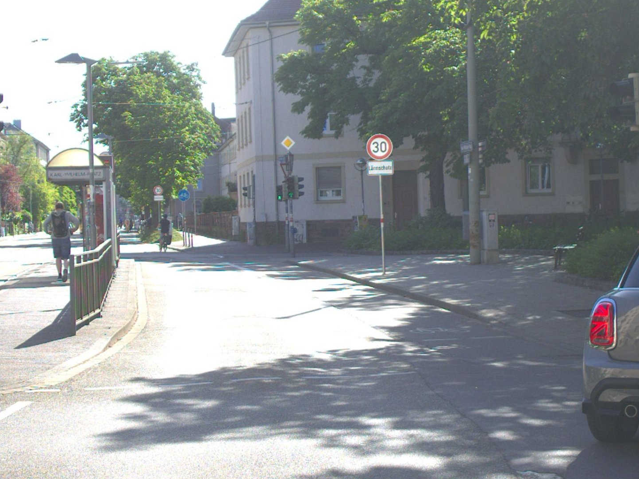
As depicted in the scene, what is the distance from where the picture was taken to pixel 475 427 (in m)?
10.8

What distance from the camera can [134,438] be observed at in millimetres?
10298

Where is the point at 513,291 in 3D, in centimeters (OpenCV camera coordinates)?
(331, 88, 2582)

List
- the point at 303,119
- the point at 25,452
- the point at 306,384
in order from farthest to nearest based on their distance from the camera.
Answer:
the point at 303,119 > the point at 306,384 > the point at 25,452

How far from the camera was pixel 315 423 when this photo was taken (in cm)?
1087

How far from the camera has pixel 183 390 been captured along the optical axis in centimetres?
1316

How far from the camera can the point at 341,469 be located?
8.96 m

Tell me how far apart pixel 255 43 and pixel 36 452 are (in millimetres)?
68017

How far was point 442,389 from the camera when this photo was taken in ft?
43.1

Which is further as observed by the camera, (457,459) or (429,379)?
(429,379)

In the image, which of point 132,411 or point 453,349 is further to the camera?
point 453,349

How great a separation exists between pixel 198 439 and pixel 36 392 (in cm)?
302

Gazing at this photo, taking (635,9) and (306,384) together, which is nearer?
(306,384)

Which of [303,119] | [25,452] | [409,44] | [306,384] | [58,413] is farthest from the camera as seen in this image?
[303,119]

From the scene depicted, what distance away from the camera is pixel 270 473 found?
8.99 m

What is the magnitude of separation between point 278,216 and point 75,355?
54.1 metres

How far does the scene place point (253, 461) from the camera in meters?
9.35

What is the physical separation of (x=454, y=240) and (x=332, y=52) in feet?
72.4

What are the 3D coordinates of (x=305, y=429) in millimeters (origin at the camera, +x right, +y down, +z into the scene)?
(-102, 1334, 10730)

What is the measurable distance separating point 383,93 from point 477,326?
4040 centimetres

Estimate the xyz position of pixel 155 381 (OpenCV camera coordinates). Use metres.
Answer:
(-1.50, 1.29, 13.85)

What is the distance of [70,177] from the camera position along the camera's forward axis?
3338cm

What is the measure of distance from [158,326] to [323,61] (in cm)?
4317
